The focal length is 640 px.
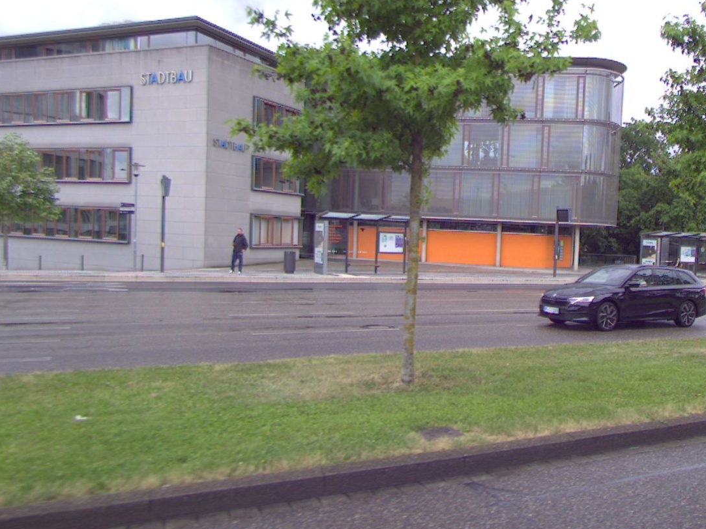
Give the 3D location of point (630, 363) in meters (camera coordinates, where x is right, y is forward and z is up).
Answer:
(3.48, 7.65, -1.21)

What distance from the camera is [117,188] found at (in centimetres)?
3853

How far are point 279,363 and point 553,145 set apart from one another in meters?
37.0

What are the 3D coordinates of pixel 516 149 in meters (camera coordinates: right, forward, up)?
(10.97, 41.96, 7.47)

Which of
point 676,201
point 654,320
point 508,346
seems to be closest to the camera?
point 508,346

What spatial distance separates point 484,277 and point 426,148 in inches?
891

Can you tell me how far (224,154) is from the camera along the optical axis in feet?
120

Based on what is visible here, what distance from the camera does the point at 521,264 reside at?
140 ft

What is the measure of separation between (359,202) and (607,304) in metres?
33.3

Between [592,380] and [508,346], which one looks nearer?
[592,380]

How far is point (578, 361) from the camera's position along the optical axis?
26.1ft

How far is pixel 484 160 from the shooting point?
42.8 metres

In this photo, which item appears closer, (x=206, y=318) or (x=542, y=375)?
(x=542, y=375)

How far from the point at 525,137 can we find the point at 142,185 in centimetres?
2352

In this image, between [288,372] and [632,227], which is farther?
[632,227]

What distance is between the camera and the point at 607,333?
12.6m

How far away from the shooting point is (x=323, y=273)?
89.1ft

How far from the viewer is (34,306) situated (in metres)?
15.8

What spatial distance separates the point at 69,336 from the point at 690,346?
10067 mm

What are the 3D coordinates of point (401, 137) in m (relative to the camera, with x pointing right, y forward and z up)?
(0.53, 6.77, 1.28)

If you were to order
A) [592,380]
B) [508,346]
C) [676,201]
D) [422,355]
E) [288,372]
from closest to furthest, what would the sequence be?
[592,380] → [288,372] → [422,355] → [508,346] → [676,201]

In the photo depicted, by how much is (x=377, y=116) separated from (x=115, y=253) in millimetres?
34815

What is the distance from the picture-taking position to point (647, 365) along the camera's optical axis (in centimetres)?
757
